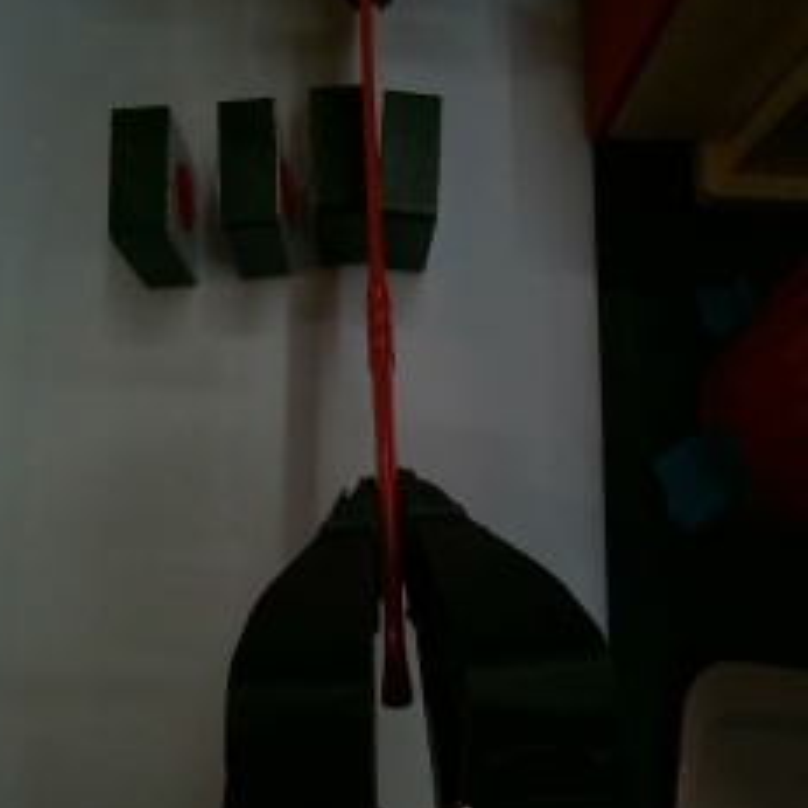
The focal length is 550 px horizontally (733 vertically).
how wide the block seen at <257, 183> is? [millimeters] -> 16 mm.
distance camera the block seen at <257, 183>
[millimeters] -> 161 mm.
